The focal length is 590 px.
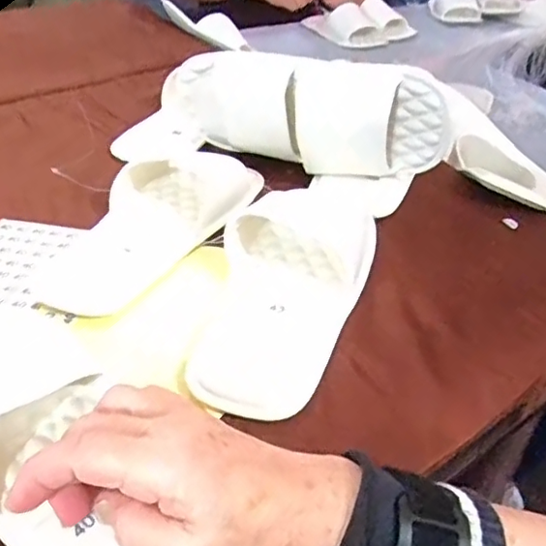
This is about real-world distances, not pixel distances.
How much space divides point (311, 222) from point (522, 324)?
0.177 metres

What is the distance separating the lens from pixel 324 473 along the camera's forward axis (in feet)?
0.869

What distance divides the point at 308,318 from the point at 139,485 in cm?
17.4

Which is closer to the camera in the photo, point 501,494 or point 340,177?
point 340,177

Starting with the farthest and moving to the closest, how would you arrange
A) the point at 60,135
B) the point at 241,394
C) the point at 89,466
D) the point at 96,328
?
the point at 60,135, the point at 96,328, the point at 241,394, the point at 89,466

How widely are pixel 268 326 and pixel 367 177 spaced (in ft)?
0.705

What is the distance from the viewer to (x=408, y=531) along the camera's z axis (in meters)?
0.259

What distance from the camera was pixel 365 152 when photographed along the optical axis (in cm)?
50.5

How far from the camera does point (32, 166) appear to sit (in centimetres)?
56.3

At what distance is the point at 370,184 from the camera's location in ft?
1.726

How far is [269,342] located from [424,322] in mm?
107

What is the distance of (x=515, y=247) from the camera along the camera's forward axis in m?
0.469

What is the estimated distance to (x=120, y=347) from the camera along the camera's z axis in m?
0.365

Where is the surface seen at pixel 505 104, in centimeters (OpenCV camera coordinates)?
(39.5, -28.7, 99.3)

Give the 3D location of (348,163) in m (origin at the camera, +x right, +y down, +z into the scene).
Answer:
(0.066, -0.096, 0.512)

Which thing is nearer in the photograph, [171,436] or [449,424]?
[171,436]

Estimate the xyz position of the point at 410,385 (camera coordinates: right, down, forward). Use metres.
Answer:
(0.084, 0.069, 0.358)

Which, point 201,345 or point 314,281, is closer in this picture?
point 201,345

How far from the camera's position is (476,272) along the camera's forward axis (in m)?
0.446

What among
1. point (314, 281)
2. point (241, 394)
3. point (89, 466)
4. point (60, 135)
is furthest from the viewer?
point (60, 135)

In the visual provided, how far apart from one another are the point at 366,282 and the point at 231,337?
4.31 inches

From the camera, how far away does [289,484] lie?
0.836ft

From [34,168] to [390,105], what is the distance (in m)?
0.336
